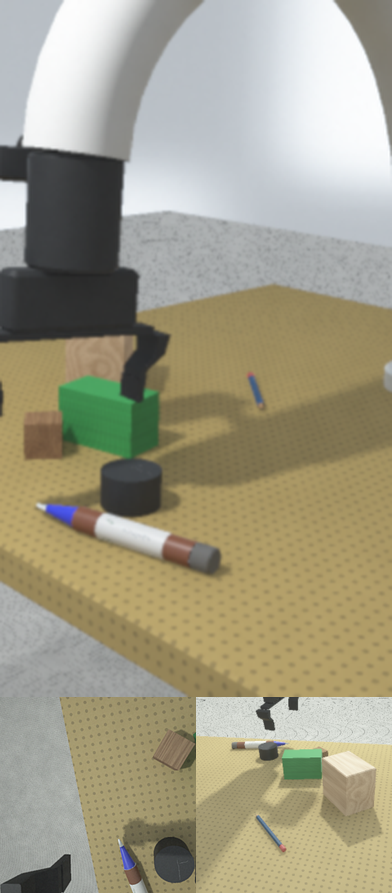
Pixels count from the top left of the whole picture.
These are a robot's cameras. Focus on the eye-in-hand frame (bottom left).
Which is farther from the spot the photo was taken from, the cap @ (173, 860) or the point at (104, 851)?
the point at (104, 851)

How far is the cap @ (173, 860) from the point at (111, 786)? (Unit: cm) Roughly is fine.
11 cm

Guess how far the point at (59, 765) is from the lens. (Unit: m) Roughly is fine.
1.00 m

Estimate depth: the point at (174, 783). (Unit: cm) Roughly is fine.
20 cm

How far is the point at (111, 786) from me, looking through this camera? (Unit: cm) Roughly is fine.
23 cm

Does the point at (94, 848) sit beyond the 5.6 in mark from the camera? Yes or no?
yes

